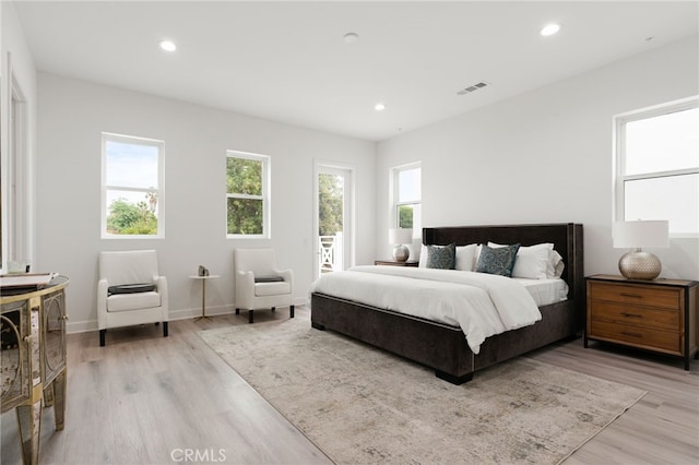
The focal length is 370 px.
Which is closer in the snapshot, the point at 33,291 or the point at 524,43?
the point at 33,291

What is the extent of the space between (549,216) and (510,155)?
955 millimetres

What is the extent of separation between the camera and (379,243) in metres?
6.82

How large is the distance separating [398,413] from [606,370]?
193cm

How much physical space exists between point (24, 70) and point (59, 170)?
45.1 inches

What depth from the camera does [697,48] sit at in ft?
10.7

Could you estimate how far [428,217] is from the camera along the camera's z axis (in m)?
5.85

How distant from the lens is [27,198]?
353 cm

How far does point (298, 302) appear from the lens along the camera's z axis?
591 centimetres

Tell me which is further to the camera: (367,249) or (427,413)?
(367,249)

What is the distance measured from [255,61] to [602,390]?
4.11 meters

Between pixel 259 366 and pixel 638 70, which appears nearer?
pixel 259 366

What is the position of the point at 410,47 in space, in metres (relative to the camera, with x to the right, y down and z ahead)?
(0.57, -1.73, 3.45)

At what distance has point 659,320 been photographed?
3115 mm

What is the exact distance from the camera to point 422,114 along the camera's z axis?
5.36 meters

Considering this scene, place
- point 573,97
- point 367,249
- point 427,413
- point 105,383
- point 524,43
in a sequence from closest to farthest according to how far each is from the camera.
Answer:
point 427,413, point 105,383, point 524,43, point 573,97, point 367,249

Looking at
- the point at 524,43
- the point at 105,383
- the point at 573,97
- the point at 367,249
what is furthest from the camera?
the point at 367,249

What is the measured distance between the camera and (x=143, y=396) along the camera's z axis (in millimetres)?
2500

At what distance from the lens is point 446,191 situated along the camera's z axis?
5590 mm

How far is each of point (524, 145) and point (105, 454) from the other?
491cm

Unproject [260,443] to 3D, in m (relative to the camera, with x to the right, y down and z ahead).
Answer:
(-0.47, 1.12, 1.95)

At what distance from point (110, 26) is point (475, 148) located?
14.3 feet

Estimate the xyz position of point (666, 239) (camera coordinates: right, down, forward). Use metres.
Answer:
(2.67, 0.06, 3.10)
